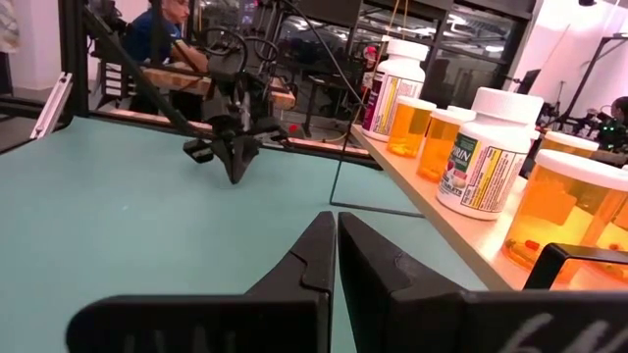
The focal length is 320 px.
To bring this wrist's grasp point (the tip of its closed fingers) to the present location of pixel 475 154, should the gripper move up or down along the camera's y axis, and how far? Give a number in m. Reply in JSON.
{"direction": "up", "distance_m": 0.034}

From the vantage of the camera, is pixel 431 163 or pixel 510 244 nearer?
pixel 510 244

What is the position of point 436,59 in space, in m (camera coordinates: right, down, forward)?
(1.507, -1.418, 3.835)

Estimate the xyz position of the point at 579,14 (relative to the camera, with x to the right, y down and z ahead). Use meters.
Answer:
(2.893, -1.751, 3.405)

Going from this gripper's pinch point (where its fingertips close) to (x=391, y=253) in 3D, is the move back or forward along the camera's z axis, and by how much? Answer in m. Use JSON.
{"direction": "back", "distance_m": 0.036}

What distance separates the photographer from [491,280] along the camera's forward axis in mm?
181

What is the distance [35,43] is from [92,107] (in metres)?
3.176

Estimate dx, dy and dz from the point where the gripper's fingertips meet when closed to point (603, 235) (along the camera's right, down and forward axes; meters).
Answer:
(0.150, 0.014, 0.064)

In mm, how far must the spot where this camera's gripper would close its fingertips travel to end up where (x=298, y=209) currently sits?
428

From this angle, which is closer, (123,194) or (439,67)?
(123,194)

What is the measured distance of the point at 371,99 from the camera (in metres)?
0.443

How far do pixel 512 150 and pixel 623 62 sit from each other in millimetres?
4396

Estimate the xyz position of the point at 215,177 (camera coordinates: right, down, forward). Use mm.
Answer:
(-177, 3, 583)

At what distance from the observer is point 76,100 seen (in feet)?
2.285

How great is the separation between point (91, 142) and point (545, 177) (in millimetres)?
715

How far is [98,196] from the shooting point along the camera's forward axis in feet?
1.468

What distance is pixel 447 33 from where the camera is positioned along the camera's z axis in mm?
3743

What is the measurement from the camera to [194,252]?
1.243 feet

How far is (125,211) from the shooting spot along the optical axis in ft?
1.403

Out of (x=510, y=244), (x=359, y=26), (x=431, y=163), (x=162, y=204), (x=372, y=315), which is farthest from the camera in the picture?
(x=359, y=26)

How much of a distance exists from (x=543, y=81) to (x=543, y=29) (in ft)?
1.862

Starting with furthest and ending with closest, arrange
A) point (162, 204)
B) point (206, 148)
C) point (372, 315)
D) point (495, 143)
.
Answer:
point (206, 148), point (162, 204), point (495, 143), point (372, 315)

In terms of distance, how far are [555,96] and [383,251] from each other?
4.666 metres

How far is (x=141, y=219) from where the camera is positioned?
419 mm

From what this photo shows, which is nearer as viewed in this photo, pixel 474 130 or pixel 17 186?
pixel 474 130

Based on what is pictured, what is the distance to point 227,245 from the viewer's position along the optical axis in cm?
40.3

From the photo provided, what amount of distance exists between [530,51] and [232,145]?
4.270 m
